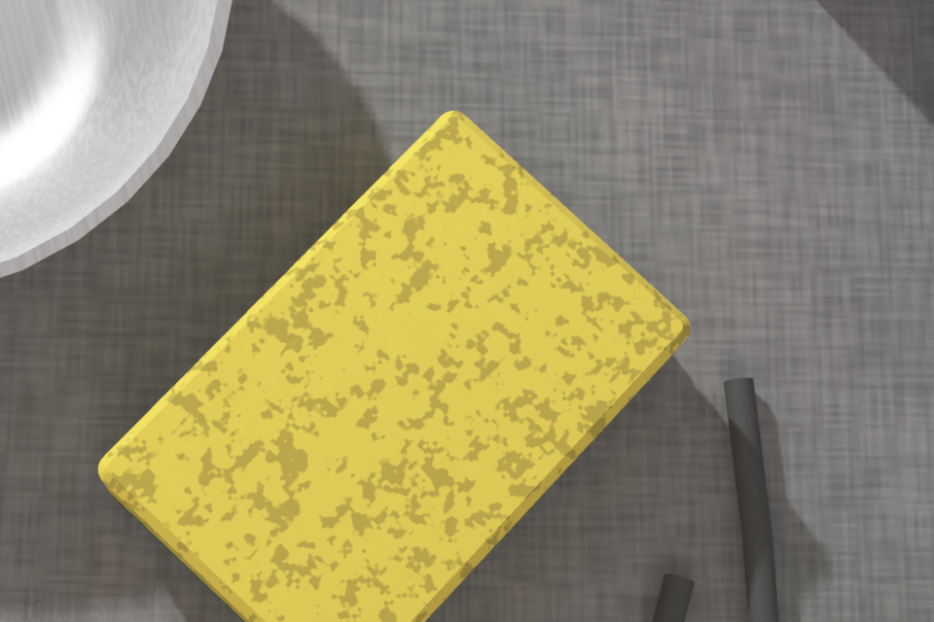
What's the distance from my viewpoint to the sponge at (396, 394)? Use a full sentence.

From the viewpoint of this photo, the sponge at (396, 394) is 437 mm away.

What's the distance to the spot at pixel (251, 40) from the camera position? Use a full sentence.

Measured from the camera, the spot at pixel (251, 40) is 482 mm away.

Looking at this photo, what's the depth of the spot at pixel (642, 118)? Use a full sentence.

Relative to the camera, the spot at pixel (642, 118) sits at a depth of 486 mm.

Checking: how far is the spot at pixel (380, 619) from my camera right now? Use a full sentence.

The spot at pixel (380, 619) sits 428 mm from the camera.

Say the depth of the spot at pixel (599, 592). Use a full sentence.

The spot at pixel (599, 592) has a depth from the camera of 462 mm.

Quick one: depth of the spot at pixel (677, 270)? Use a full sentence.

From the viewpoint of this photo, the spot at pixel (677, 270) is 479 mm away.

